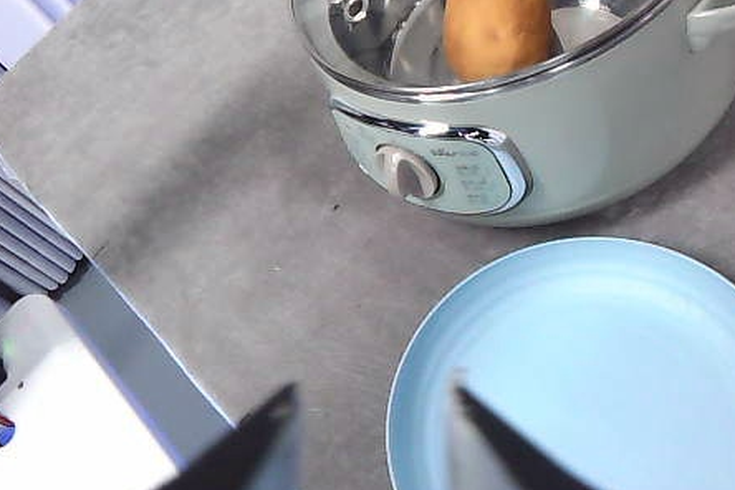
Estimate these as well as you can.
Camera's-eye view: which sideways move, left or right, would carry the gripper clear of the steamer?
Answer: Left
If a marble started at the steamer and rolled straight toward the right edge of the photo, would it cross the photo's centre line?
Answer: No
